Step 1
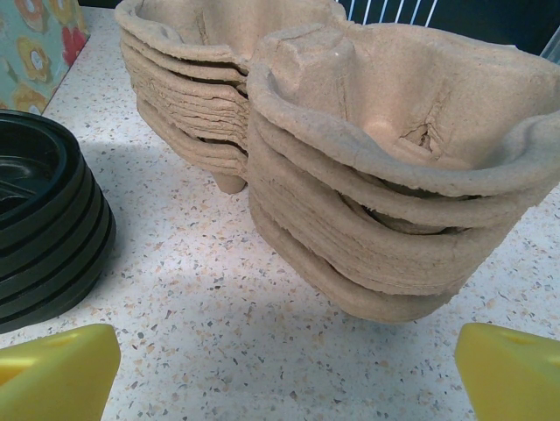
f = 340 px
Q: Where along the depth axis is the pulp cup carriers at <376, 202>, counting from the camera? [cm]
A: 9.3 cm.
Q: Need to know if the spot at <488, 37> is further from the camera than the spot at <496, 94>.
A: Yes.
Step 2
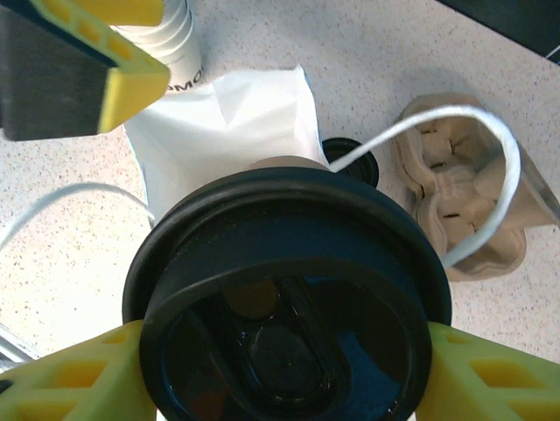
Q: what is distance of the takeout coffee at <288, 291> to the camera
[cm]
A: Roughly 7.4 cm from the viewpoint.
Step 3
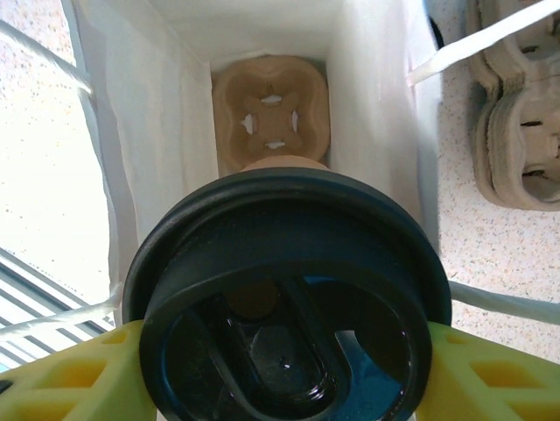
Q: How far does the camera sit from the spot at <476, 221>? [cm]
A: Depth: 36.8 cm.
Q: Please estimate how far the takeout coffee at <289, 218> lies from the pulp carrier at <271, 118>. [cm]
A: approx 27.8 cm
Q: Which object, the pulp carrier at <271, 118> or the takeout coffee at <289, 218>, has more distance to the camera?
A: It would be the pulp carrier.
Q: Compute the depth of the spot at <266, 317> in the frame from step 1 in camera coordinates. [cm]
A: 17.4 cm from the camera.
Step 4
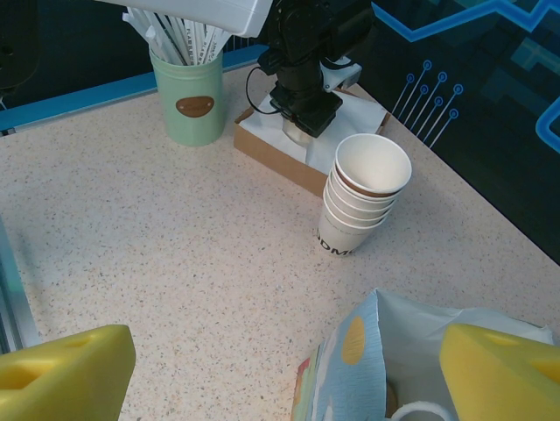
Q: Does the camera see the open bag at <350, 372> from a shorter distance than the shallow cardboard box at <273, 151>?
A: Yes.
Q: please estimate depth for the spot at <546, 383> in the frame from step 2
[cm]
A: 6.2 cm, roughly.
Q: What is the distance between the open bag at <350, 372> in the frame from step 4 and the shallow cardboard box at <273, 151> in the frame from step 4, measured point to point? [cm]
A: Roughly 40.9 cm.
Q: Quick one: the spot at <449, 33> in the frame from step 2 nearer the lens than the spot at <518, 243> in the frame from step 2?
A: No.
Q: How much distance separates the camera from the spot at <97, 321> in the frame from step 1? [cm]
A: About 16.6 cm from the camera.
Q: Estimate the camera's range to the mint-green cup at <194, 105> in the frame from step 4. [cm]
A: Roughly 53.0 cm.
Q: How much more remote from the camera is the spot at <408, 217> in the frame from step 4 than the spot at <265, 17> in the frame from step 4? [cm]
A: The gap is 26.1 cm.
